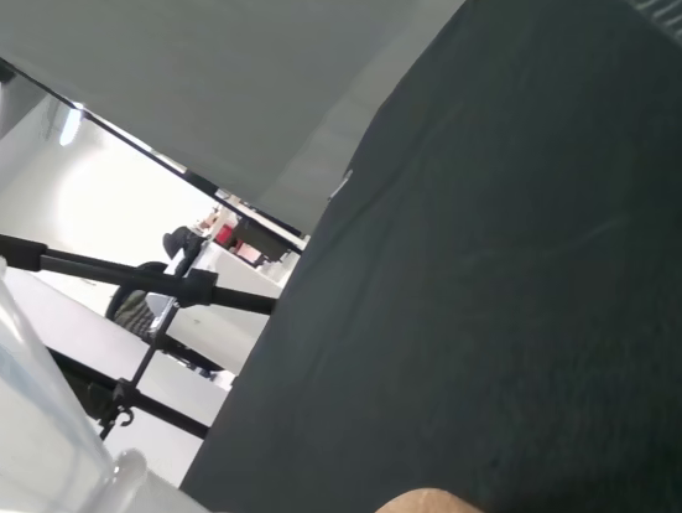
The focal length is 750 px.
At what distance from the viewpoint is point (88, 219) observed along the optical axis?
618.9 centimetres

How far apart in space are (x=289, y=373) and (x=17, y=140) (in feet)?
20.543

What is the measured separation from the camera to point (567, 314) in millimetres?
224

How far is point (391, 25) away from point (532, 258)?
4.232 ft

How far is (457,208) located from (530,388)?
0.586 feet

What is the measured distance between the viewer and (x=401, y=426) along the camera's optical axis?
0.285 m

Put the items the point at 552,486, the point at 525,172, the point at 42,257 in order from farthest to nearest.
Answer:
1. the point at 42,257
2. the point at 525,172
3. the point at 552,486

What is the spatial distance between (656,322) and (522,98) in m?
0.237

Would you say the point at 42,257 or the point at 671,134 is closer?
the point at 671,134

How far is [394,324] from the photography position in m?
0.367

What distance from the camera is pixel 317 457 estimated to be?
0.351 metres

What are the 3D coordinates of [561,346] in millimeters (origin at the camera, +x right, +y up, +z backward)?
(63, -26, -217)

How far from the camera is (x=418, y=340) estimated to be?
1.060ft

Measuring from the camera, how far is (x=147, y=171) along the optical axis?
6349 millimetres

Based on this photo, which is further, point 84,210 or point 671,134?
point 84,210

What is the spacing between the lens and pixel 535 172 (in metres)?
0.316

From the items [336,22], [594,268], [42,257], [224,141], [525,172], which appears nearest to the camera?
[594,268]

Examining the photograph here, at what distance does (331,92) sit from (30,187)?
16.699 ft

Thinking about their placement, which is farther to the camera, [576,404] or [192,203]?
[192,203]

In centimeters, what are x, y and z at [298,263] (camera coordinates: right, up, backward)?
(-4.2, -0.7, -75.5)

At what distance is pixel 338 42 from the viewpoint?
1.545 meters

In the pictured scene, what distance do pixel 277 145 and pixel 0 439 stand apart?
178.3 centimetres

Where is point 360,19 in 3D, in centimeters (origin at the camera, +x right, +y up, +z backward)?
(3.9, 46.7, -148.3)
